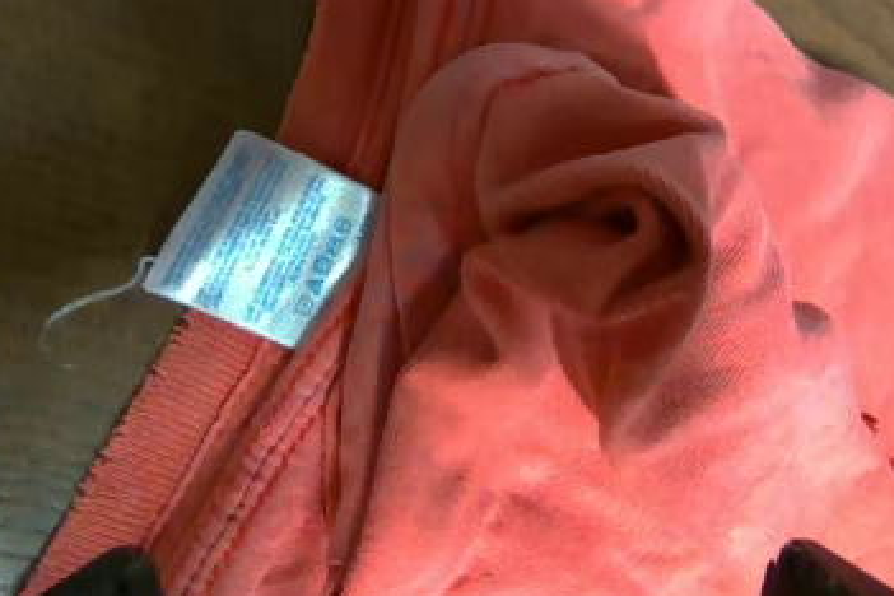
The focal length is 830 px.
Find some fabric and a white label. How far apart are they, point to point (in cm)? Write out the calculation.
Fabric: pixel (704, 340), depth ≈ 13.9 cm
White label: pixel (258, 255), depth ≈ 14.1 cm
Offset in the image plane ≈ 7.7 cm
Depth offset = 14.1 - 13.9 = 0.2 cm
Distance = √(offset in the image plane² + depth offset²) = √(7.7² + 0.2²) = 7.7 cm
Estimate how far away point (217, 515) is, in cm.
14.4
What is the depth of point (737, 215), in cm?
14.0
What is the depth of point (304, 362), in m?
0.15
